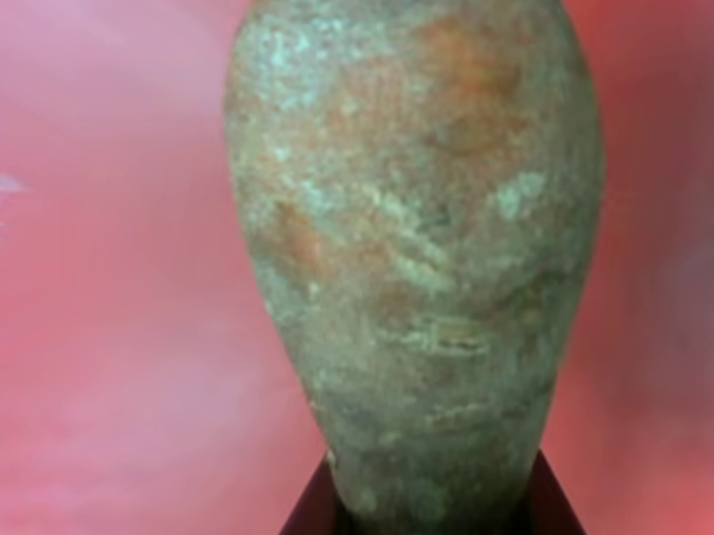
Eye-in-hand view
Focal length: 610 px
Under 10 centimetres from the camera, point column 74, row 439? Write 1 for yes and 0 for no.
0
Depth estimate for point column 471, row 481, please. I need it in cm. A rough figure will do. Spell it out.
seven centimetres
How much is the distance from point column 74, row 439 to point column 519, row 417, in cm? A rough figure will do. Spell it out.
sixteen centimetres
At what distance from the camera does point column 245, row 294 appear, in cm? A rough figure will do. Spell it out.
sixteen centimetres
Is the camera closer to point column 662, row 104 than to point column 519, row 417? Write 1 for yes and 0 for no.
0
